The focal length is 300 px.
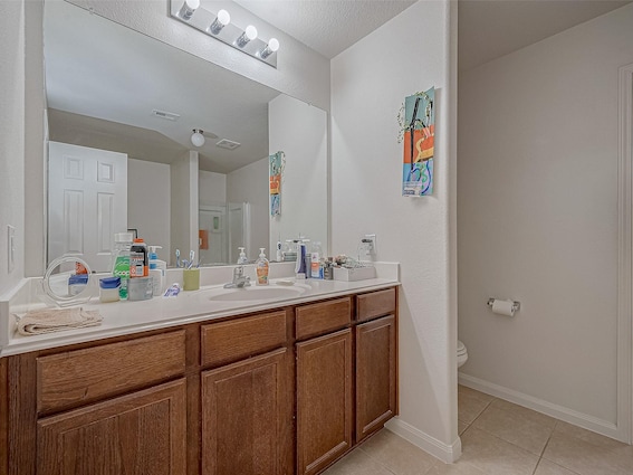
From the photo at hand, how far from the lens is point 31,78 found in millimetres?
1130

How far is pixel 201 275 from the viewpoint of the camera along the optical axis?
1.57 m

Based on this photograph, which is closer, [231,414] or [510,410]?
[231,414]

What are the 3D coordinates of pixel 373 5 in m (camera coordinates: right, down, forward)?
(0.33, -1.36, 1.76)

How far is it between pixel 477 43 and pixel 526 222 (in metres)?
1.30

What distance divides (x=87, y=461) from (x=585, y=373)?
2.56 metres

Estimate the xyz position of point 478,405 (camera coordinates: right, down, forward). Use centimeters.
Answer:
(112, 117, 213)

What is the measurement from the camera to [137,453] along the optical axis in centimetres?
85

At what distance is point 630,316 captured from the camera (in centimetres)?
177

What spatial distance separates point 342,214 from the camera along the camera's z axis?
7.12 feet

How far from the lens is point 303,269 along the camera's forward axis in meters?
1.94

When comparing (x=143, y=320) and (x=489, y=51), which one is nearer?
(x=143, y=320)

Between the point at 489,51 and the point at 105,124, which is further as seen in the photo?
the point at 489,51

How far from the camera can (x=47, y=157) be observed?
3.87 ft

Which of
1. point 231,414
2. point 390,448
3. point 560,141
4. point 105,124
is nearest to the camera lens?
point 231,414

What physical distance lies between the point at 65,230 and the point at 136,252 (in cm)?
35

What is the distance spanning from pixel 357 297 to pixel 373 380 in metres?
0.48

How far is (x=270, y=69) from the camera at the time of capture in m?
1.89

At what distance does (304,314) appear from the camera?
1.29 m

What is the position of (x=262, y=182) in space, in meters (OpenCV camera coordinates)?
(-0.36, -0.36, 1.97)

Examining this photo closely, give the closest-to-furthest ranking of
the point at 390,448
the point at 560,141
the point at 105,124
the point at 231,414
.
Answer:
1. the point at 231,414
2. the point at 105,124
3. the point at 390,448
4. the point at 560,141

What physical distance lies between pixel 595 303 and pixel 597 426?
0.72 metres

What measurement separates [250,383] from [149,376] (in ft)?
1.22
